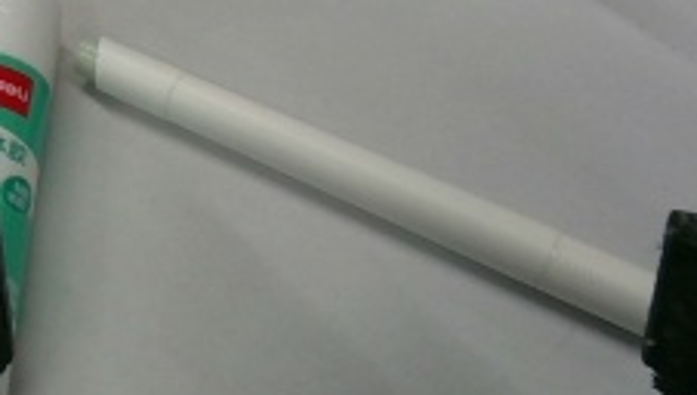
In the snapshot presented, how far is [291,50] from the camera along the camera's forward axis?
0.174 meters

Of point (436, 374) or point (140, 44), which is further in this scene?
point (140, 44)

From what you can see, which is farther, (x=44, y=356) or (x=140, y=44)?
(x=140, y=44)

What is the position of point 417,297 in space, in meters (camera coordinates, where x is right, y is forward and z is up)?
(0.014, 0.146, -0.021)

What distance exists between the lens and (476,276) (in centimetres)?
15.0

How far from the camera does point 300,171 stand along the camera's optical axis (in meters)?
0.153

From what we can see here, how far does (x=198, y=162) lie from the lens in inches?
6.12

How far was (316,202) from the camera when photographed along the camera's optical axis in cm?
15.4

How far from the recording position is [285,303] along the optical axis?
14.2 centimetres

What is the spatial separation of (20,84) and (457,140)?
10.1 centimetres

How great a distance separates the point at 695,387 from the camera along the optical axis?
0.288 ft

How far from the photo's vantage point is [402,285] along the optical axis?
0.147 metres

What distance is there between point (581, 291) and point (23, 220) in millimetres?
114

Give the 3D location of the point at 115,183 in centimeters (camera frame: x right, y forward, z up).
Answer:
(-5.4, 15.0, 0.3)

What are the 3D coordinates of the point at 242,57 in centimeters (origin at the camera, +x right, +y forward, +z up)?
(-2.8, 17.1, 3.6)

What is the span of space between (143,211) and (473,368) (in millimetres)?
78

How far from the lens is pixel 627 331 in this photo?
5.82 inches

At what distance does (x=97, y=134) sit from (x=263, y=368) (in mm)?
70

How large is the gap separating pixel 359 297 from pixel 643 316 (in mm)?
56

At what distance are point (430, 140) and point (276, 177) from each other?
1.52 inches
